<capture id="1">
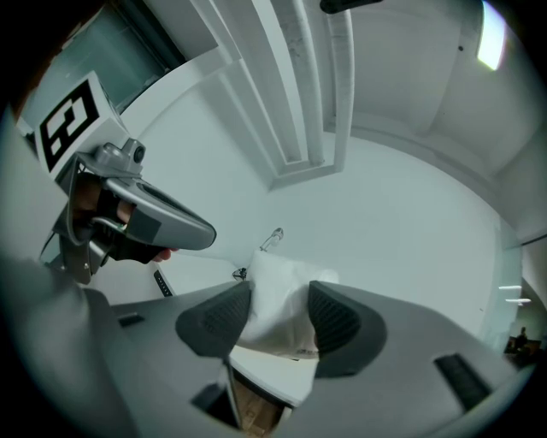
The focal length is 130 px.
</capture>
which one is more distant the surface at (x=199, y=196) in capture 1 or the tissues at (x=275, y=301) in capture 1 The surface at (x=199, y=196) in capture 1
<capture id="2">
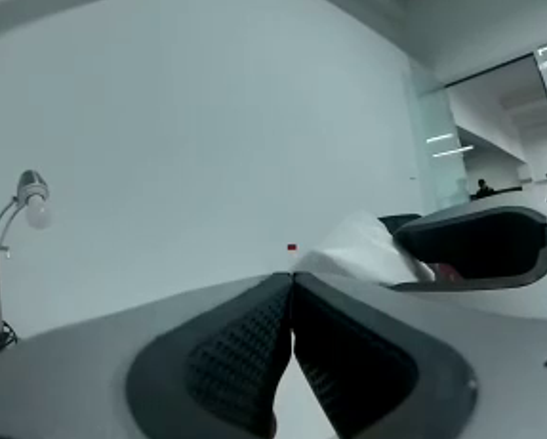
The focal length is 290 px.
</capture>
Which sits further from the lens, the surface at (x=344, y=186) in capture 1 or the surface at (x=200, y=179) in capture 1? The surface at (x=344, y=186) in capture 1
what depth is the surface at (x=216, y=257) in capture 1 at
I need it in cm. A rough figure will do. 88 cm
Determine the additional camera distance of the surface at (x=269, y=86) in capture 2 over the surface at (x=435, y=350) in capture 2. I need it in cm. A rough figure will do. 103 cm
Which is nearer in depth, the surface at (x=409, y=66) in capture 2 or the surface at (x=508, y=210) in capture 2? The surface at (x=508, y=210) in capture 2
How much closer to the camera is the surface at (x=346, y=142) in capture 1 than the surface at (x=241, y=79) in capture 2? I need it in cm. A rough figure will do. 28 cm
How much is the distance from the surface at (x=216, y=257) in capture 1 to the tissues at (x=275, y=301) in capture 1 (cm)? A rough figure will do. 91 cm
